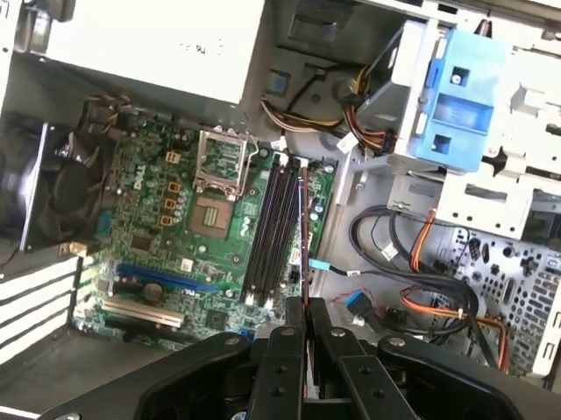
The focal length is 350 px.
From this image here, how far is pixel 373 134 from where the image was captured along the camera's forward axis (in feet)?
1.14

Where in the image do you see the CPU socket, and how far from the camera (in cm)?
(210, 216), 37.4 cm

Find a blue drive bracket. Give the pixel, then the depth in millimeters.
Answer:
[459, 100], 218 millimeters

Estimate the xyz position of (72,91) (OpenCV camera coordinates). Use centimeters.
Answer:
(-16.9, -9.9, 27.6)

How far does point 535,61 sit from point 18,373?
1.546ft

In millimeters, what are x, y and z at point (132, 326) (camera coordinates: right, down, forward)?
(-163, 124, 378)

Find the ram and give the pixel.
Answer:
[304,237]

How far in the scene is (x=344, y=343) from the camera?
0.11 meters

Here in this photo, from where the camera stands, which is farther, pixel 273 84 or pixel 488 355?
pixel 273 84

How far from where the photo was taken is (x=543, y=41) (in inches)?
8.78

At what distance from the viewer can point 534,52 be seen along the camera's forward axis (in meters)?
0.23

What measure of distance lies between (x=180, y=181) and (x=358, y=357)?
1.030ft

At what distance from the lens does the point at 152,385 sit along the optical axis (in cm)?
8.5

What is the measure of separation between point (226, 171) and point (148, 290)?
0.511 ft

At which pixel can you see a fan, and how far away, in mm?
(49, 197), 250 mm

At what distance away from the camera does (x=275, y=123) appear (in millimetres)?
376

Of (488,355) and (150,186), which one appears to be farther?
(150,186)

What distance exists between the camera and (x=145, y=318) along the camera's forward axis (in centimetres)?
36.9

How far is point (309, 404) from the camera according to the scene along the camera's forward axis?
83 mm

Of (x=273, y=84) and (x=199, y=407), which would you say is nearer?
(x=199, y=407)

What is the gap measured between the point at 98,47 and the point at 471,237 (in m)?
0.37
